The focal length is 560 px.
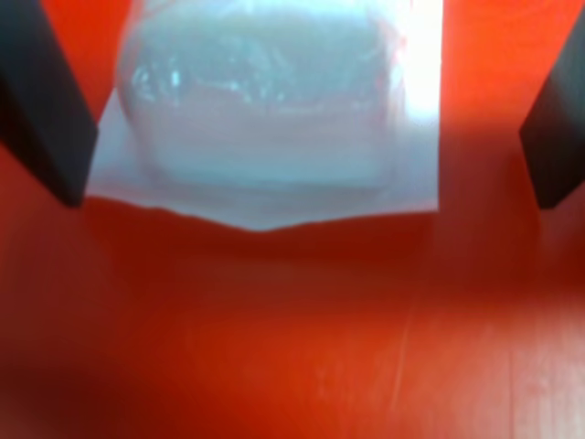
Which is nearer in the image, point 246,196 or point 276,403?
point 276,403

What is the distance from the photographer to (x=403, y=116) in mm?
119

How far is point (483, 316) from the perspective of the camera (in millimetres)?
96

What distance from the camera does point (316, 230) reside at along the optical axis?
107mm

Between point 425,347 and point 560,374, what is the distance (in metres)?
0.021

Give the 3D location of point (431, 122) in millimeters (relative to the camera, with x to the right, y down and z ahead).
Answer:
(29, -19, 117)

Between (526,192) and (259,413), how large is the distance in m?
0.065

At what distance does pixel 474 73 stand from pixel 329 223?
0.164ft

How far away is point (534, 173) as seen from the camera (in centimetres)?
10.6

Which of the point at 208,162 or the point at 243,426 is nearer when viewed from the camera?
the point at 243,426

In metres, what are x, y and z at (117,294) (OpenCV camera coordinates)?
(-0.032, 0.015, 0.103)

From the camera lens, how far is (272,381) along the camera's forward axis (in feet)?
0.304

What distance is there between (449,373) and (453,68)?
0.225 ft

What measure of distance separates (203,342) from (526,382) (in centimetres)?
5.3

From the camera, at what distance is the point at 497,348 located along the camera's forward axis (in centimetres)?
9.3

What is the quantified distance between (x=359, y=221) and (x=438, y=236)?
0.049 feet

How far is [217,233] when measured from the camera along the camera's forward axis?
0.108m

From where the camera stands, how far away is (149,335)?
9.8 centimetres

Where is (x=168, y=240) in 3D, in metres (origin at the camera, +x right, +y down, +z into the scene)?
(-0.024, 0.005, 0.108)

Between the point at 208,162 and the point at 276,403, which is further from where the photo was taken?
the point at 208,162

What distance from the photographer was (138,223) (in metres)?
0.110
